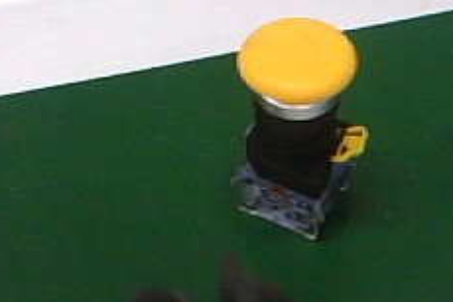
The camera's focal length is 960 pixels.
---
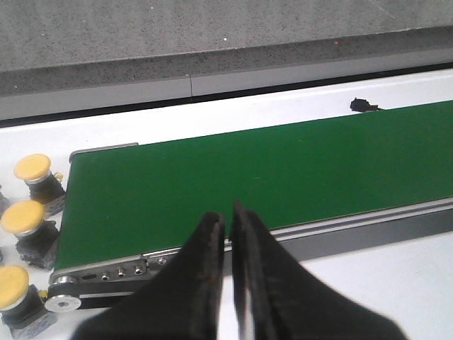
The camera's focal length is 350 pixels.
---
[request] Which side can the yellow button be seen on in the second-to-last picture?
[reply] Right.
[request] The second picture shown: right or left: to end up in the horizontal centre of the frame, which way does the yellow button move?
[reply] Right.
